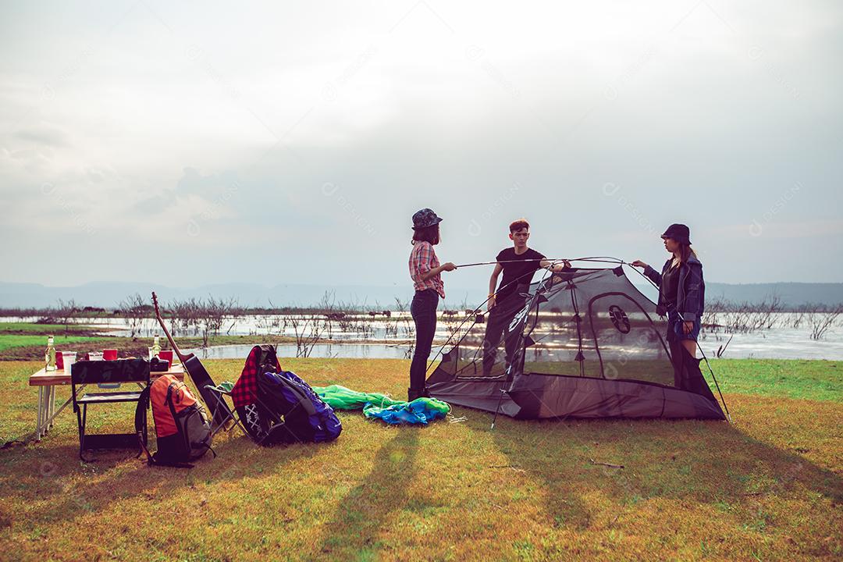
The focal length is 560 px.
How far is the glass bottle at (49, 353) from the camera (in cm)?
538.3
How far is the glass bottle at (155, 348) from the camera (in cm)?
573.4
